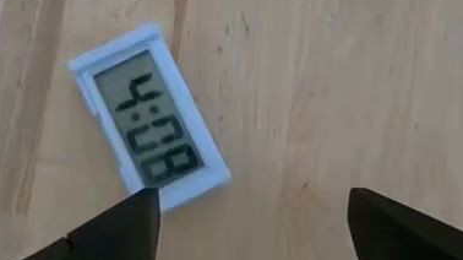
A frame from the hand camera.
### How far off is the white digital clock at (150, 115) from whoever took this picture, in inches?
About 5.5 inches from the camera.

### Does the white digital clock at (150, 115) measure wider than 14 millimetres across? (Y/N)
Y

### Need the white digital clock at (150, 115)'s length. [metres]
It measures roughly 0.062 metres.

